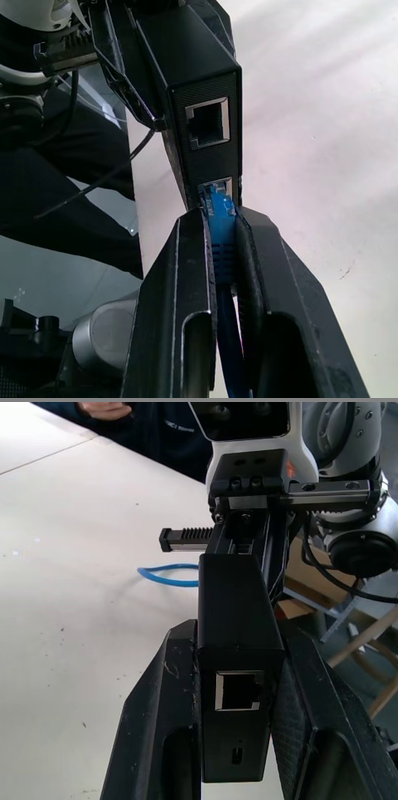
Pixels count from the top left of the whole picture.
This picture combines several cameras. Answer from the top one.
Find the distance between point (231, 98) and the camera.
8.3 cm
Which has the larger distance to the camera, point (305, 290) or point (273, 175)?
point (273, 175)
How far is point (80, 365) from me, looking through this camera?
37.1 cm
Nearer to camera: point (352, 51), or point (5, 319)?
point (352, 51)
